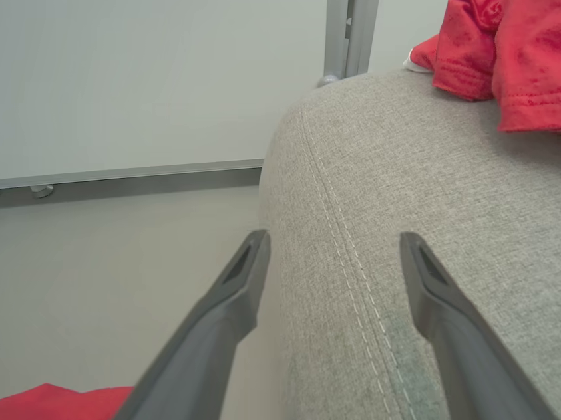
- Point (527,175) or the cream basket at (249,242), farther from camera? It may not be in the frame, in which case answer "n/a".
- n/a
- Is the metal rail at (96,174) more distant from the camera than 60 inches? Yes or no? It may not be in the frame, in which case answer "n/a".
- No.
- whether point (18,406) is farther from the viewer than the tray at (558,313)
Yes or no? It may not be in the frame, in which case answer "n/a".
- n/a
